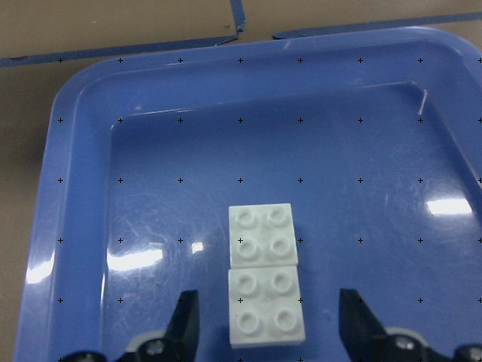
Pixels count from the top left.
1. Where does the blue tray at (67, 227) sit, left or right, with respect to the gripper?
left
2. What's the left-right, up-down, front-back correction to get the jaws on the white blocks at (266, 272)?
left 0.1 centimeters, up 1.5 centimeters, forward 0.4 centimeters
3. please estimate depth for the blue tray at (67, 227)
roughly 16.8 centimeters
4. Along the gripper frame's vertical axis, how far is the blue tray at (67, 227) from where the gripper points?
up 3.4 centimeters
